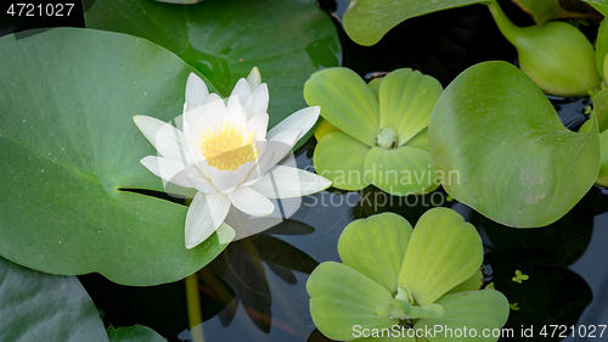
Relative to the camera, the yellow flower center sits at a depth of 26.0 cm.
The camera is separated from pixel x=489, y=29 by 37.3 cm.
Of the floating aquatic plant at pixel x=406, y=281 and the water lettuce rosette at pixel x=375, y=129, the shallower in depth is the floating aquatic plant.
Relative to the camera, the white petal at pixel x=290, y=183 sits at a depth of 26.4 cm.
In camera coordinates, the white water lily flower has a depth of 25.8 cm.
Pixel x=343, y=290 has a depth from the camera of 25.1 cm.
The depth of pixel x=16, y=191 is 24.3 cm.
